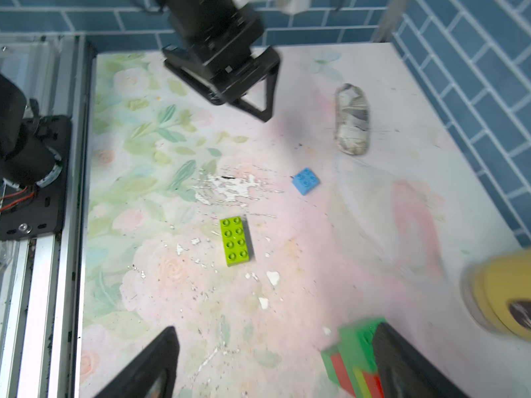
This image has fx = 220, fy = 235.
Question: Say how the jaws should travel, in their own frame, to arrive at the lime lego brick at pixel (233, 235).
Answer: 58 millimetres left / 100 millimetres down / 218 millimetres forward

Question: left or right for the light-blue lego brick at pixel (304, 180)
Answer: Right

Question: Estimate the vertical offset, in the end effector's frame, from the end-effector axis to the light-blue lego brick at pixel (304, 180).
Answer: 50 millimetres down

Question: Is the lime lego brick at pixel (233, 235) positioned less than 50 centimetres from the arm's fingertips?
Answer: Yep

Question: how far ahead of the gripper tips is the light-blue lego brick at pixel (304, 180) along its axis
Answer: Around 305 millimetres

